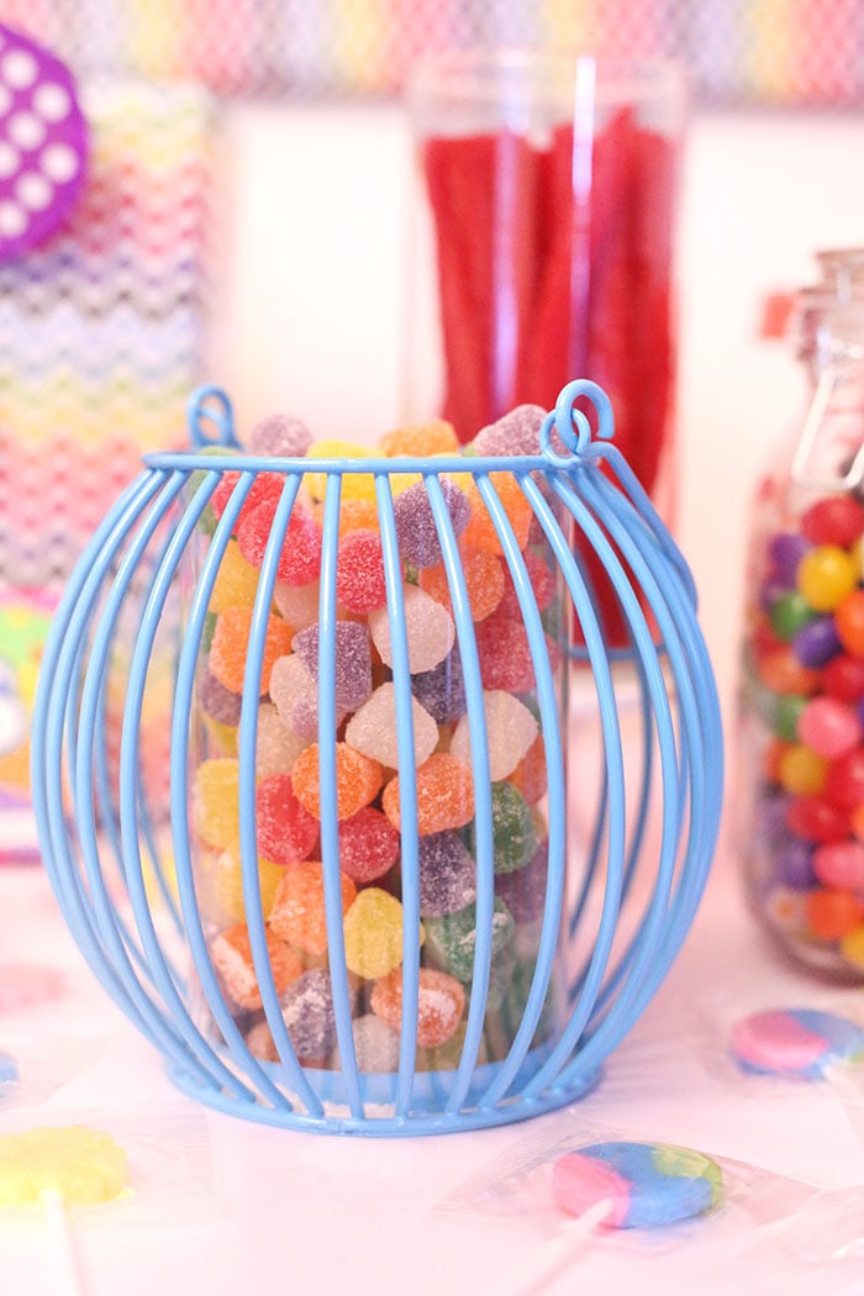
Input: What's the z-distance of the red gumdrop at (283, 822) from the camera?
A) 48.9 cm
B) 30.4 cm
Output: A
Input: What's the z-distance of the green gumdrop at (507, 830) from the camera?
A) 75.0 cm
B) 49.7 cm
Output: B
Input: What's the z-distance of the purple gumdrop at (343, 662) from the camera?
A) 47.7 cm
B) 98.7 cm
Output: A
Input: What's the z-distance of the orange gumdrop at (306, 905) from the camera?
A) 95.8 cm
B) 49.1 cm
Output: B
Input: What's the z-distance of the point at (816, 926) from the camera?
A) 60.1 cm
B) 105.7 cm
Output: A
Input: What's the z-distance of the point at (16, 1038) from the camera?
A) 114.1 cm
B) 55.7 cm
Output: B
